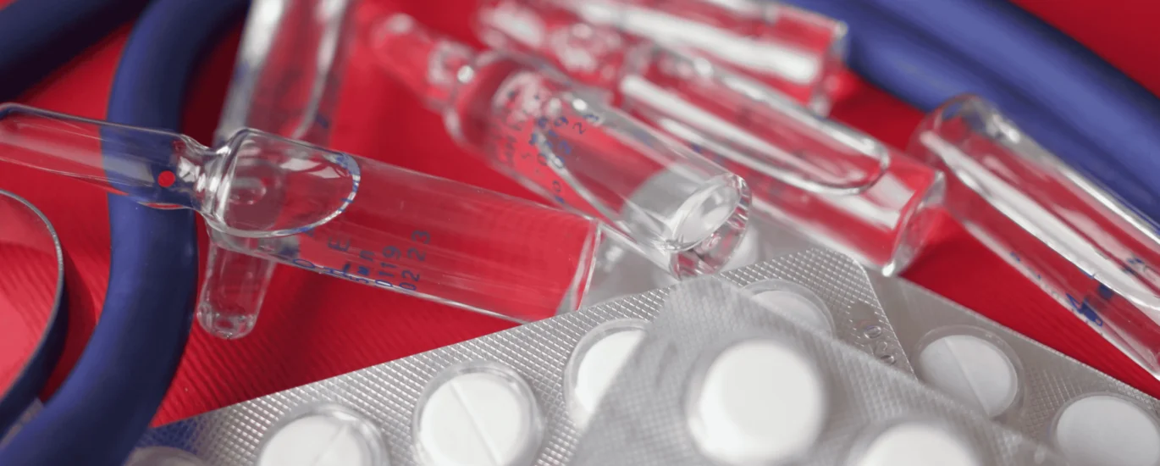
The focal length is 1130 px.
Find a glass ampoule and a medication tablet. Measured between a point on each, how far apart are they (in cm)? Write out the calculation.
Glass ampoule: at (571, 147), depth ≈ 11.7 cm
Medication tablet: at (599, 365), depth ≈ 10.2 cm
Offset in the image plane ≈ 2.1 cm
Depth offset = 11.7 − 10.2 = 1.5 cm
Distance = √(offset in the image plane² + depth offset²) = √(2.1² + 1.5²) = 2.6 cm
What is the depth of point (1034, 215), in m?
0.11
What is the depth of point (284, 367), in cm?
11.3
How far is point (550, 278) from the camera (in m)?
0.11
